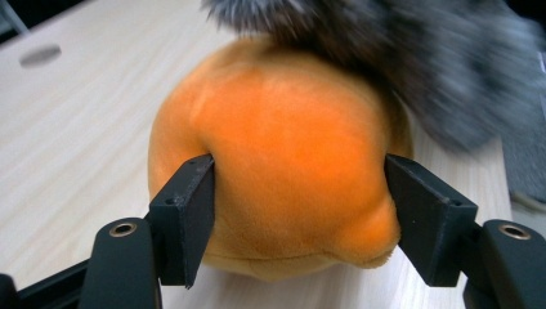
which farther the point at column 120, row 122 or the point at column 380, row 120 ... the point at column 120, row 122
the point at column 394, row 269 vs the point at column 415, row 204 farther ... the point at column 394, row 269
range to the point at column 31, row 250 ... 18.4 cm
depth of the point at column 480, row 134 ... 9.3 cm
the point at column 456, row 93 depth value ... 9.2 cm
